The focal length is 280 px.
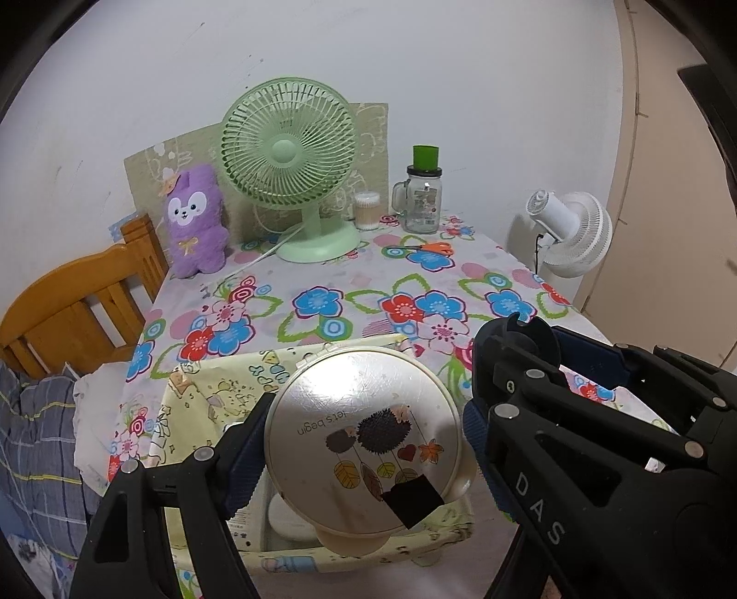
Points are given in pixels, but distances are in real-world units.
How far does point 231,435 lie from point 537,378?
104 mm

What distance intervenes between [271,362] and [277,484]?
13.1 centimetres

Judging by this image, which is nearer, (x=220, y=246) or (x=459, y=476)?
(x=459, y=476)

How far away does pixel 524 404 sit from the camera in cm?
7.6

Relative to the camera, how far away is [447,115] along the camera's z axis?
536 millimetres

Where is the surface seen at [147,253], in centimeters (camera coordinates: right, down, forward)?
(-48.7, -15.0, 46.2)

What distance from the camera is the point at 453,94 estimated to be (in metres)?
0.499

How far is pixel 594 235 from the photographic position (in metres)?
0.570

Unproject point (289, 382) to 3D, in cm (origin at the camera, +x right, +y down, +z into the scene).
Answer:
(-2.9, 2.1, 9.7)

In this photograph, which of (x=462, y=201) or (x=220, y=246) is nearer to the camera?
(x=220, y=246)

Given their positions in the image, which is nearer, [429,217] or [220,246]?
[220,246]

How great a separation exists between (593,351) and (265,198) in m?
0.445

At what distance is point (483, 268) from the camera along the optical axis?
0.468 metres

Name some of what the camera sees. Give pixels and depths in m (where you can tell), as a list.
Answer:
- round lidded container (363, 437): 0.094 m
- pale yellow fabric storage box (216, 392): 0.212 m
- glass mug jar (422, 197)
- cotton-swab tub (367, 210): 0.570 m
- green desk fan (289, 161): 0.337 m
- purple plush toy (196, 221): 0.432 m

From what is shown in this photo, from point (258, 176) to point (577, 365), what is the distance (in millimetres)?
426

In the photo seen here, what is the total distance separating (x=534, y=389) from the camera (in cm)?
7.6

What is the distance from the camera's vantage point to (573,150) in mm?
674

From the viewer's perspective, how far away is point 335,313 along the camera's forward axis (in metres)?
0.389
